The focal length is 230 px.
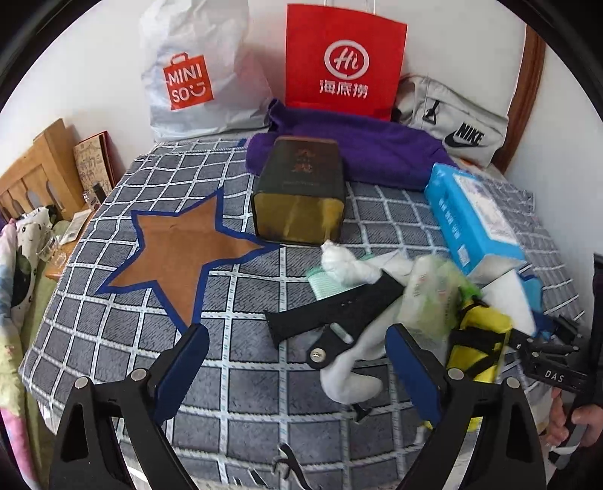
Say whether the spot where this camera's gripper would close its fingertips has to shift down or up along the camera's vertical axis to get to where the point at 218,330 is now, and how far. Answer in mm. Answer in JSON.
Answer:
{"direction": "down", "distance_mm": 19}

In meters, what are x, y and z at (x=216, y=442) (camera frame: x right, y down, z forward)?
(-0.058, 0.128, 0.120)

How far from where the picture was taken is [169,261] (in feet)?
0.681

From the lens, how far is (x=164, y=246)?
8.57 inches

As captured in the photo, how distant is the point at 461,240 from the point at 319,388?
0.213m

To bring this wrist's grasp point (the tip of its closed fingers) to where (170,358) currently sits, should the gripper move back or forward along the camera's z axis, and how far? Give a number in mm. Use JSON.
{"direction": "back", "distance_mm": 56}

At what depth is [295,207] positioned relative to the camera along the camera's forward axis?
193 millimetres

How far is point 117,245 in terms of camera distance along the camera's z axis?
211 millimetres

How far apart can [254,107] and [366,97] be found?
0.736 feet

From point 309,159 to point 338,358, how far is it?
182mm

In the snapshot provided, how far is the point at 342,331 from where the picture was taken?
0.161 meters

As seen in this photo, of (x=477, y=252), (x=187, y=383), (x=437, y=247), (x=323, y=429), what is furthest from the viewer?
(x=437, y=247)

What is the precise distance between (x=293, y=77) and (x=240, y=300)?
42.1 centimetres

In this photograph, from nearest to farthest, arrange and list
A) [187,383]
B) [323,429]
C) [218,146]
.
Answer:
1. [187,383]
2. [323,429]
3. [218,146]

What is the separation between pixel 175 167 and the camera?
311 millimetres

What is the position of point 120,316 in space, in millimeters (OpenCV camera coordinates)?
(-166, 51, 166)

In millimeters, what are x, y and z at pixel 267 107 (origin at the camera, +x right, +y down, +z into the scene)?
(-60, -301, 378)

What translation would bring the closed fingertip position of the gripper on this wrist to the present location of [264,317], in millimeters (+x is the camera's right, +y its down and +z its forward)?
(-26, 10, 49)

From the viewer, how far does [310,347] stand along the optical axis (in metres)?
0.163

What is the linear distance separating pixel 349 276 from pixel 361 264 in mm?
15

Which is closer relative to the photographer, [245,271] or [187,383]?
[187,383]

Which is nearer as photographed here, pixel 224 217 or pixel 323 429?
pixel 323 429

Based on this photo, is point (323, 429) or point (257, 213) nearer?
point (323, 429)

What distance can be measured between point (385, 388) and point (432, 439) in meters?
0.127

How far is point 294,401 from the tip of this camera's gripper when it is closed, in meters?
0.066

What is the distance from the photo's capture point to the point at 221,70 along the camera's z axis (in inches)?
10.12

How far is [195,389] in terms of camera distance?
14.2 cm
